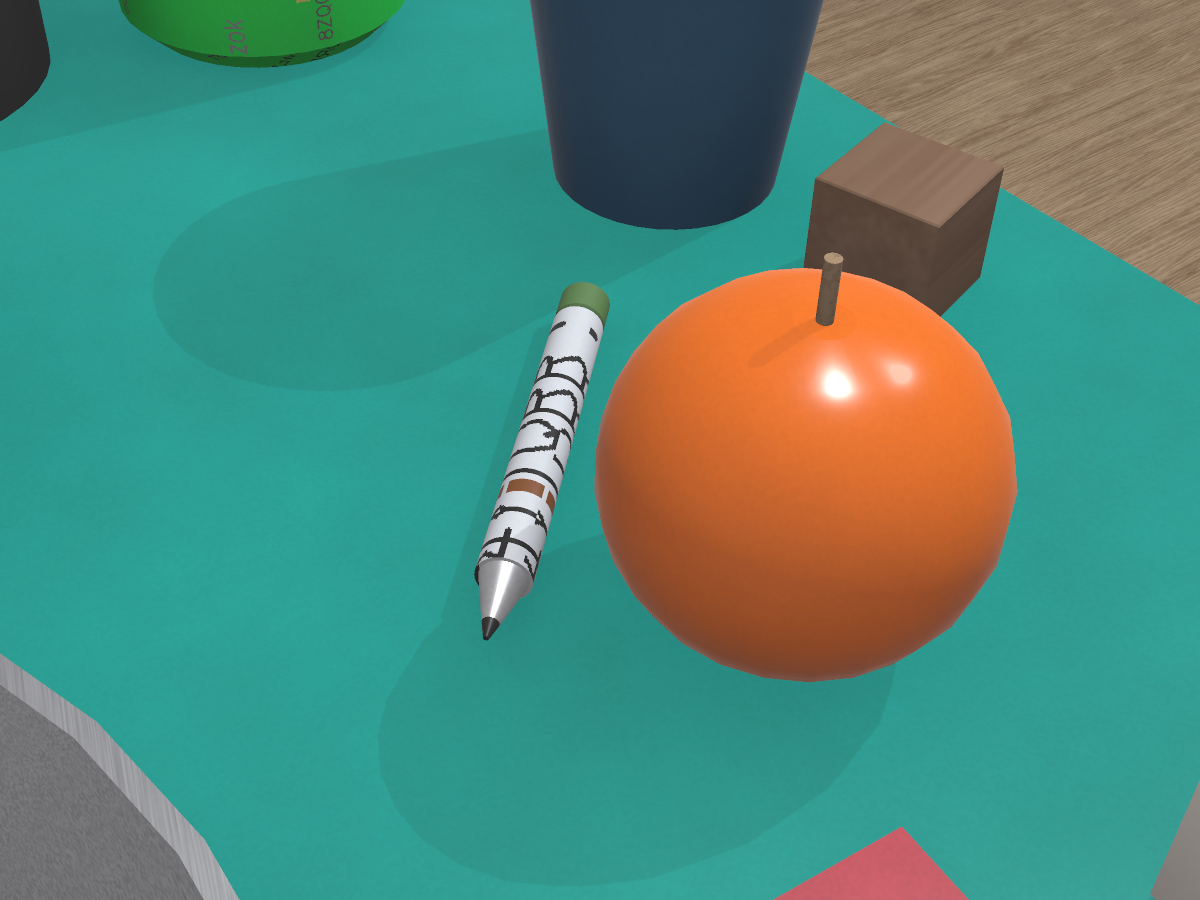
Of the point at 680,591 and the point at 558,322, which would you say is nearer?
the point at 680,591

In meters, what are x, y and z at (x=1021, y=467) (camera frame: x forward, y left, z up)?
(0.284, -0.073, -0.003)

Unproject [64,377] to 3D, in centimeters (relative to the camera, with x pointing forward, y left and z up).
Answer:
(29.6, 9.6, 1.3)

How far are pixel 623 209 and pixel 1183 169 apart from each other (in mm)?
1898

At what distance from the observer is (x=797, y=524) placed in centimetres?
21.1

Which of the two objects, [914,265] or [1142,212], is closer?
[914,265]

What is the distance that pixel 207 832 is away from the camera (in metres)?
0.225

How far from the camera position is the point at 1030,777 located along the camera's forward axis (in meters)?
0.235

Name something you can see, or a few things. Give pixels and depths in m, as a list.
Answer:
- pen (540, 455): 0.270 m

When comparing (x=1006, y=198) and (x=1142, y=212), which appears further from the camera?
(x=1142, y=212)

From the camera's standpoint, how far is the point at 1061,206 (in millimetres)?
1992

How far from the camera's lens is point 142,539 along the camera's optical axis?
0.266 meters

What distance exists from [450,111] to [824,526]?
190 mm

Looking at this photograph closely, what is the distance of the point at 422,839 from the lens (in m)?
0.225

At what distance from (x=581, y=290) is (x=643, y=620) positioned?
0.244ft

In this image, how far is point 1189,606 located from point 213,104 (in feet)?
0.763

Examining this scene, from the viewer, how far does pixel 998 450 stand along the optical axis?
0.223 m

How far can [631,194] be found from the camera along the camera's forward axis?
0.330m
